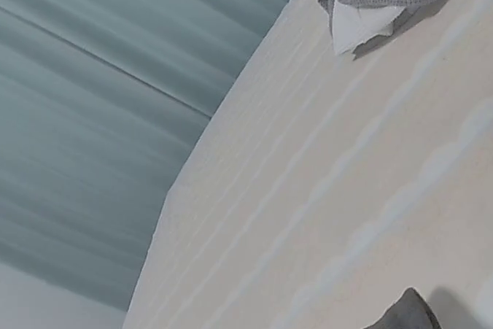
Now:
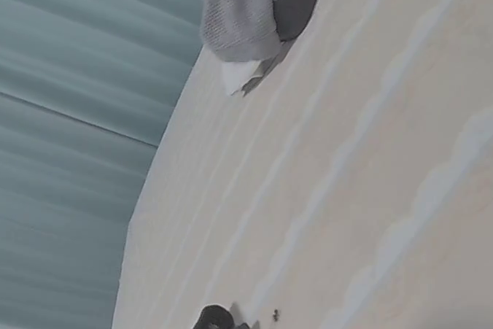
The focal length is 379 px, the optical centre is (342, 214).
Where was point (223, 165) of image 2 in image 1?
[317, 145]
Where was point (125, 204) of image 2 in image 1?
[168, 172]
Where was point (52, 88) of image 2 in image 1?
[110, 39]
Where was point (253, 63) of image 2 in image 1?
[391, 11]
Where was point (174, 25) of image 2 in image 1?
out of view
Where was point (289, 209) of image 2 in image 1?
[490, 244]
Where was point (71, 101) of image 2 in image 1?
[128, 56]
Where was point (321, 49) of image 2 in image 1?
out of view
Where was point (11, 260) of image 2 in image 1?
[41, 209]
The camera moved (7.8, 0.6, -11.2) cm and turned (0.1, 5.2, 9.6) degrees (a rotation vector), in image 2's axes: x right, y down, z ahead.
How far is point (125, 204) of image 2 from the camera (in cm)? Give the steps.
Same point in image 1: (168, 172)
Lens distortion: too large to triangulate
Depth by eye ≈ 172.9 cm
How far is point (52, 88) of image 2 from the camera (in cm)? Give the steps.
Same point in image 1: (110, 39)
Lens distortion: too large to triangulate
Depth by eye ≈ 130.3 cm
